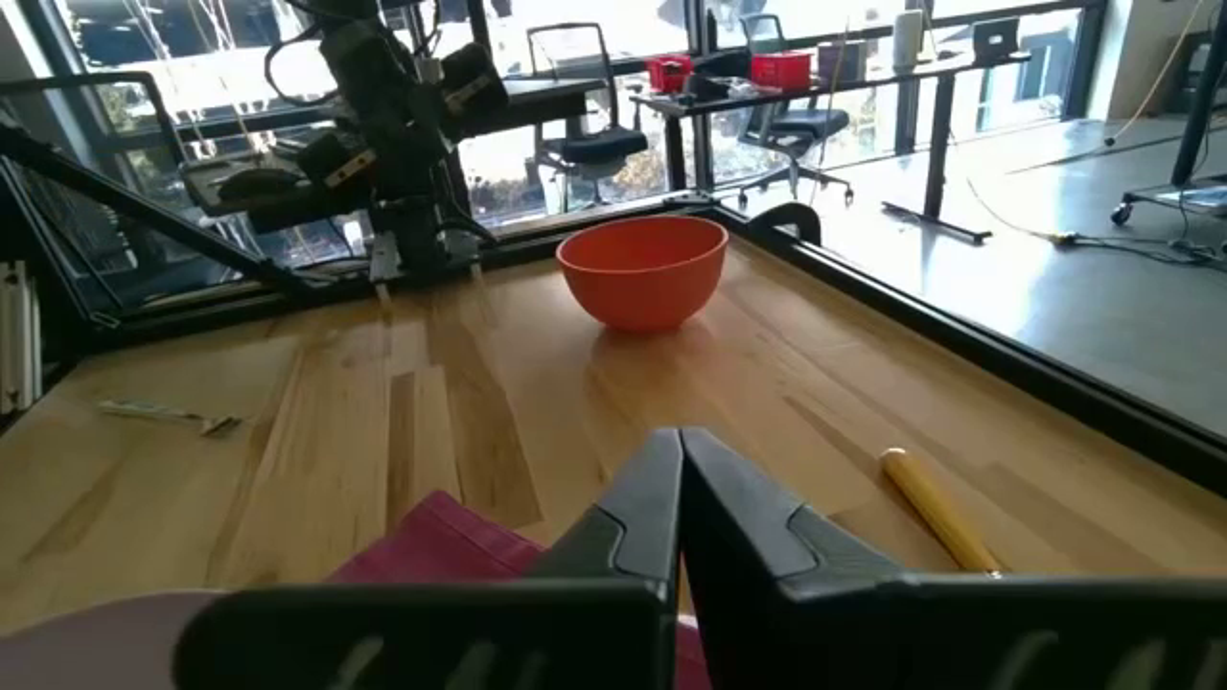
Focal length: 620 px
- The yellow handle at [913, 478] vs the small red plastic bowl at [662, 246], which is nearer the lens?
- The yellow handle
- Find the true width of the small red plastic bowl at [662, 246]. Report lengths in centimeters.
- 12.8 centimeters
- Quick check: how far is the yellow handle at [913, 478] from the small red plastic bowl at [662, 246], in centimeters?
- 33.7 centimeters
